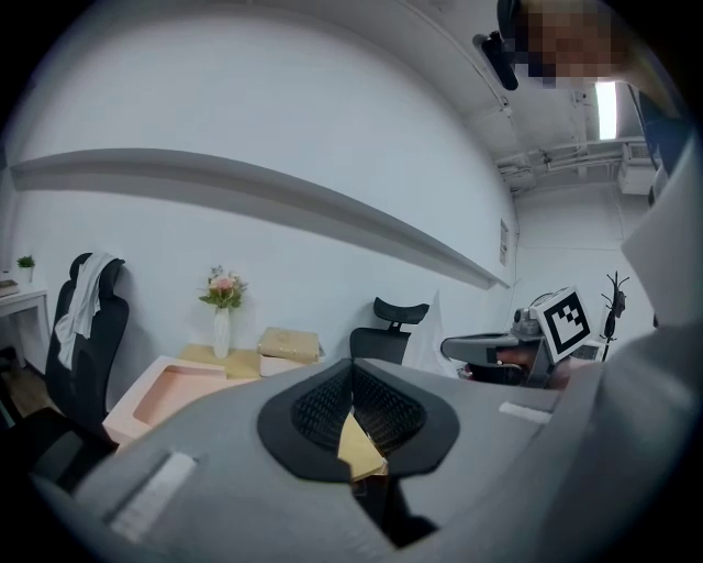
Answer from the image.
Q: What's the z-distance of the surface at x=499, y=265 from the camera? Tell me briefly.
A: Looks like 171.3 cm.
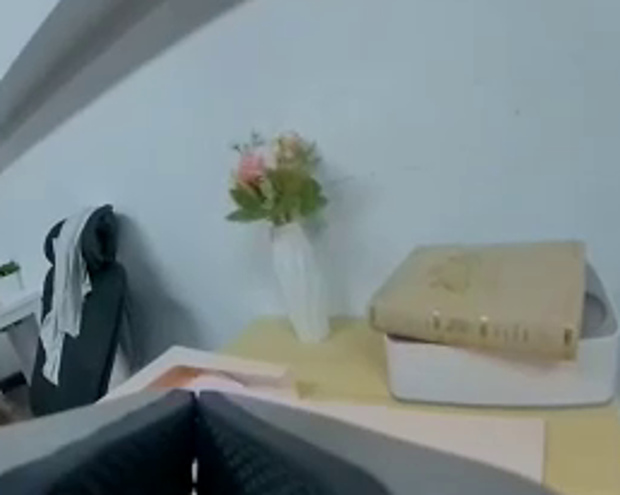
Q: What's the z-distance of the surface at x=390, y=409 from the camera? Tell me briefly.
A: Looks like 45.3 cm.
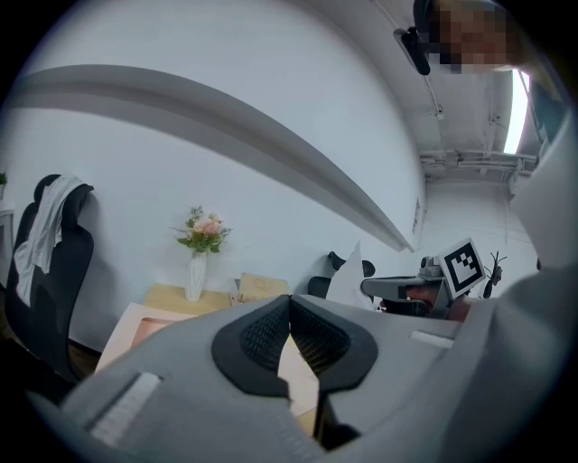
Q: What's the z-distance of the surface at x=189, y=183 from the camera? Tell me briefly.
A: Looks like 46.5 cm.
